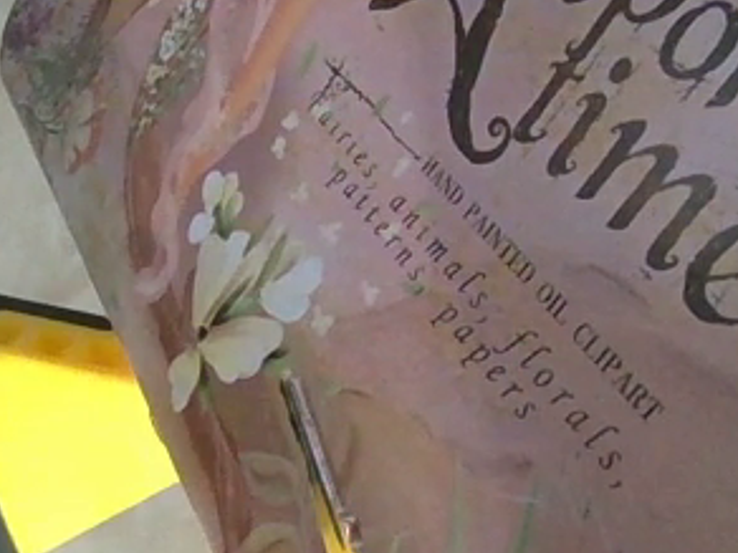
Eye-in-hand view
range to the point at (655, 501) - 9.0 centimeters
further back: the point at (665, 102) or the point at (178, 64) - the point at (178, 64)
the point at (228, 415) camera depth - 13.6 centimeters
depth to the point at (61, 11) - 20.0 centimeters
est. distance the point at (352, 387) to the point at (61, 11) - 12.0 centimeters
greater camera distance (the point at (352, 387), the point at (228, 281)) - the point at (228, 281)
